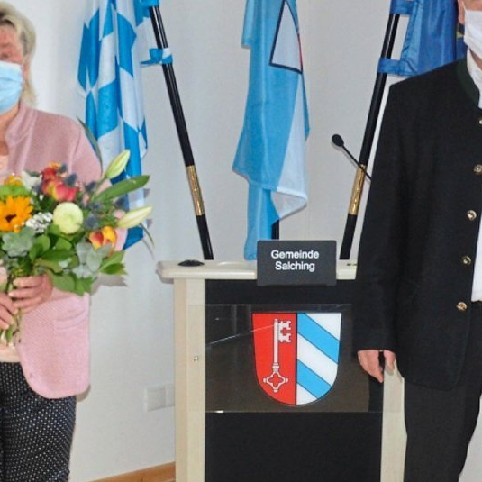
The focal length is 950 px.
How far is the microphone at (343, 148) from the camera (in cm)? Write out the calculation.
Edge pixels: (332, 135), (369, 181)
Physical size across the view ≈ 19.3 cm
Size in the image = √((369 - 332)² + (181 - 135)²) = 59 px
Distance = focal length × physical size / size in the image = 950 × 19.3 / 59 = 310.8 cm
